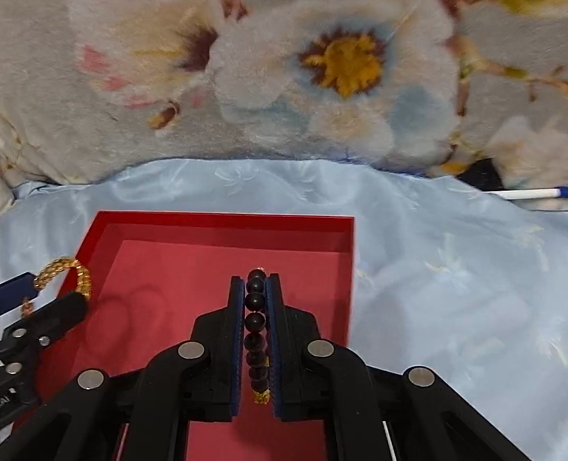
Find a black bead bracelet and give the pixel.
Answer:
[255, 320]

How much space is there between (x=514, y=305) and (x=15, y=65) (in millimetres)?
565

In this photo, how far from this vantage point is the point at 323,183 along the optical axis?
1.013ft

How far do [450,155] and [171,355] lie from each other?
0.323 m

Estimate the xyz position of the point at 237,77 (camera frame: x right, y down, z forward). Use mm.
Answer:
(-39, -134, 260)

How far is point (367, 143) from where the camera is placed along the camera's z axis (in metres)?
0.305

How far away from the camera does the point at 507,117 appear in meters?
0.234

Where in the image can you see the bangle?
(67,271)

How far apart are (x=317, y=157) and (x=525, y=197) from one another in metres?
0.239

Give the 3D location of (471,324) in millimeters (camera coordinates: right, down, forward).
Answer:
(146, 74, 214)

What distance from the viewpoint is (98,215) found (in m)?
0.281

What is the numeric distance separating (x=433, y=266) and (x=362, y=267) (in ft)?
0.195

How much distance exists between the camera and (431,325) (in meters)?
0.223

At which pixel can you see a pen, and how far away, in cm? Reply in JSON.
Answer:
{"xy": [532, 193], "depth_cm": 27.9}

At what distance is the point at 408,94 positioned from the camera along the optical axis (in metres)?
0.244

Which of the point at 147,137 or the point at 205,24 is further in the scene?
the point at 147,137

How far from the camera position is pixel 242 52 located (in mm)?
235

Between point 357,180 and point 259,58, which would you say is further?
point 357,180

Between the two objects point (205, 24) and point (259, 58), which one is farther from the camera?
point (259, 58)

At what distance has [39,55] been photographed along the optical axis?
0.781 ft
